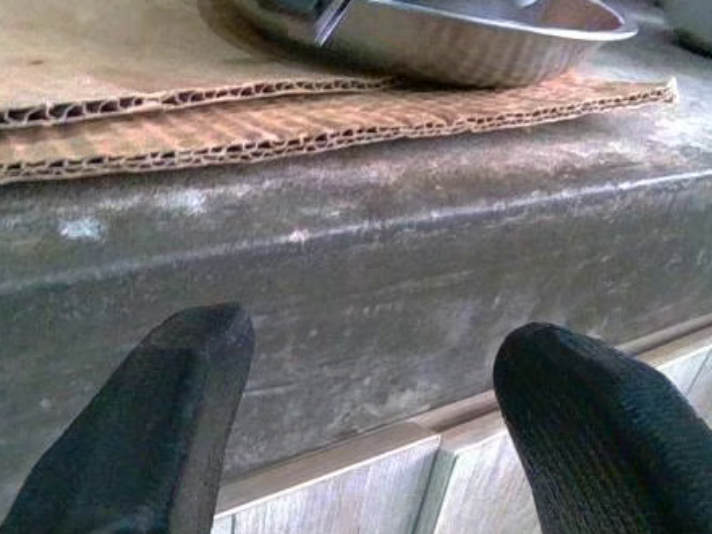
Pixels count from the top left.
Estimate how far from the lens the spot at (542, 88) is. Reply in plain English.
In this image, the depth of the spot at (542, 88) is roughly 25.1 cm.

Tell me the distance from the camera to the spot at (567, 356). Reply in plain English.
In this image, the depth of the spot at (567, 356) is roughly 8.5 cm.

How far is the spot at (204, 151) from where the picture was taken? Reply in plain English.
The estimated depth of the spot at (204, 151) from the camera is 15.1 cm.

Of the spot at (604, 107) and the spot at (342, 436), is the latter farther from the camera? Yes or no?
no

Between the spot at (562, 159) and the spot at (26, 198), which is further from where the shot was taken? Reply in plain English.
Of the pair the spot at (26, 198) and the spot at (562, 159), the one farther out is the spot at (562, 159).

